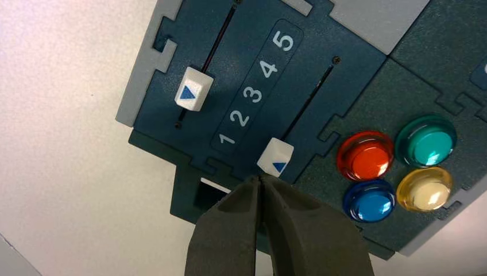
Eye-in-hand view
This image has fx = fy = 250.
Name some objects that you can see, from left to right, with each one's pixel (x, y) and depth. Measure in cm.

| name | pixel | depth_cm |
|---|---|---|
| dark puzzle-piece task board | [270, 58] | 12.5 |
| red button | [365, 155] | 13.8 |
| blue button | [372, 201] | 15.2 |
| yellow button | [427, 190] | 14.8 |
| green button | [429, 149] | 13.6 |

